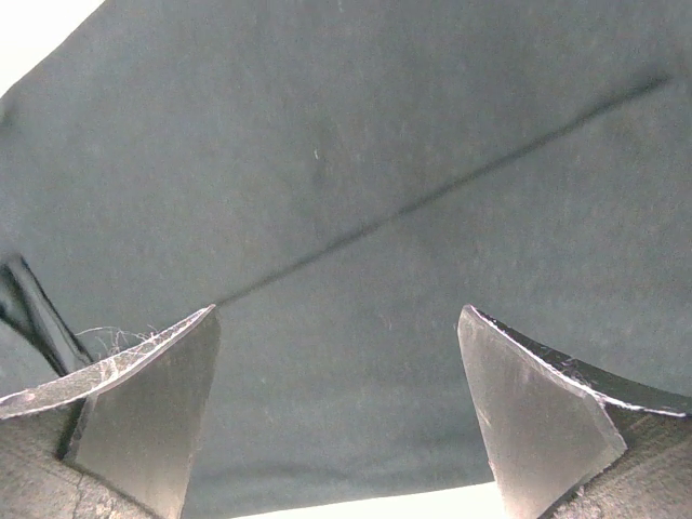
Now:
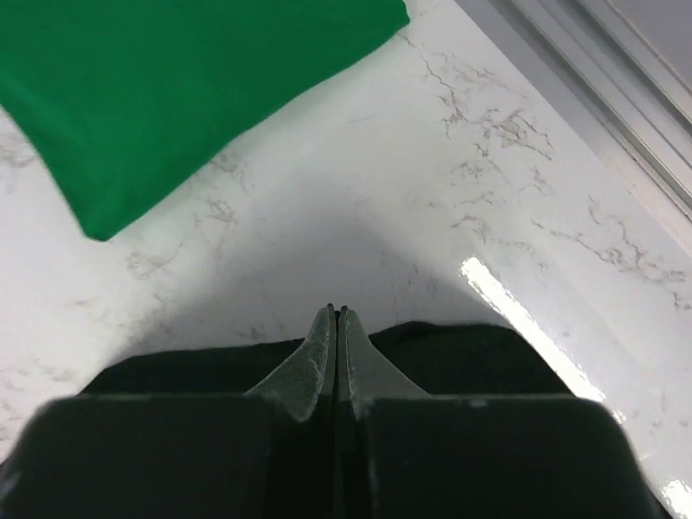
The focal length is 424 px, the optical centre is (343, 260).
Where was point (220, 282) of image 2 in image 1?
out of view
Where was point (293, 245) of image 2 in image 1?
out of view
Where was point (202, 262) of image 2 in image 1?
out of view
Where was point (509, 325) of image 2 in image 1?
out of view
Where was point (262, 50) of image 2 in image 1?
out of view
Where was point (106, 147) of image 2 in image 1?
out of view
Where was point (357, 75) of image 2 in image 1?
out of view
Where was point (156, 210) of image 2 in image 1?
out of view
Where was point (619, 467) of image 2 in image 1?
on the gripper
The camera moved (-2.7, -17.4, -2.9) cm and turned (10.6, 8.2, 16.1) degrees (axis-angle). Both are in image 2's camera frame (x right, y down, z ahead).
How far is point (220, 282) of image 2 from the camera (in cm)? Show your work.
In image 1: out of view, so can't triangulate
Depth by eye ≈ 26.4 cm
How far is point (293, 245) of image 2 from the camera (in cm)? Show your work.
In image 1: out of view, so can't triangulate
Depth by eye ≈ 25.3 cm
